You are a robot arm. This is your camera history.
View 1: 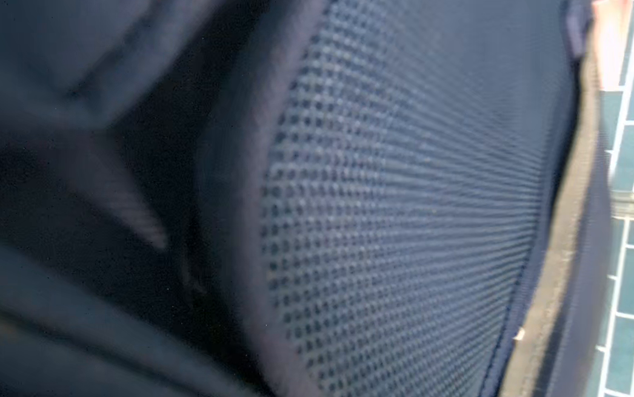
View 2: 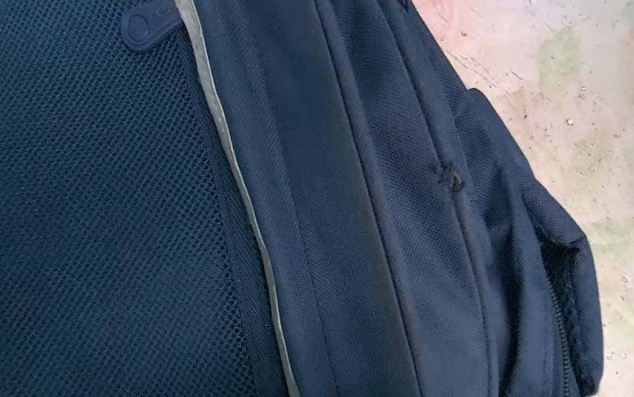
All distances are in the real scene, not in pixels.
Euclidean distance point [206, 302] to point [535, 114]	23.6 cm
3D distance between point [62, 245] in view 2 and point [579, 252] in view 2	20.8 cm
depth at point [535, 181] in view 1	13.9 cm
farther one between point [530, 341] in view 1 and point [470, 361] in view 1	Point [530, 341] in view 1
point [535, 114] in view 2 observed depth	26.6 cm
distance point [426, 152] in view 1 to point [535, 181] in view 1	8.0 cm
